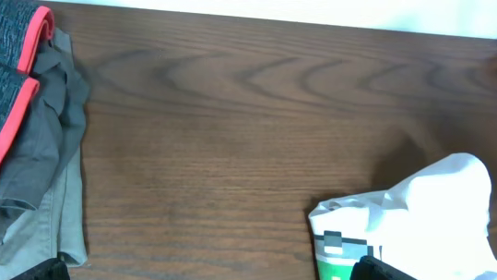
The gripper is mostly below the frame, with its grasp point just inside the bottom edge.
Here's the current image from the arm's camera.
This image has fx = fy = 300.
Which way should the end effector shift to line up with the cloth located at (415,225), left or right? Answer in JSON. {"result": "right"}
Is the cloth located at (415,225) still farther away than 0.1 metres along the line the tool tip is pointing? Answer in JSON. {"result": true}
